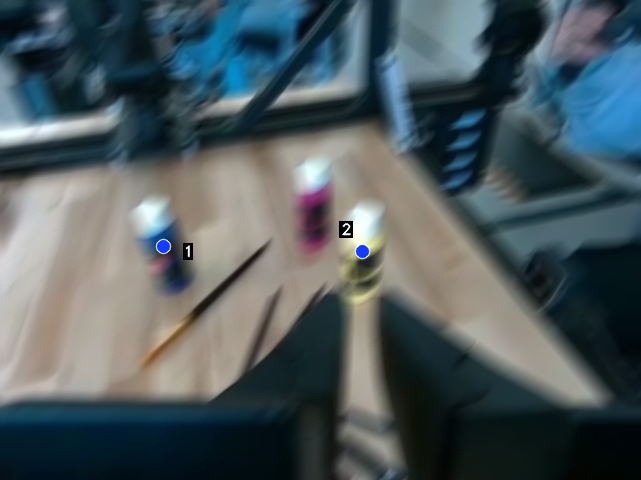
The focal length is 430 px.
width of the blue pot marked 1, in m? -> 0.030
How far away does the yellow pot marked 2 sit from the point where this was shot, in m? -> 0.391
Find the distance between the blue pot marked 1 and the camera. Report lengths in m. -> 0.409
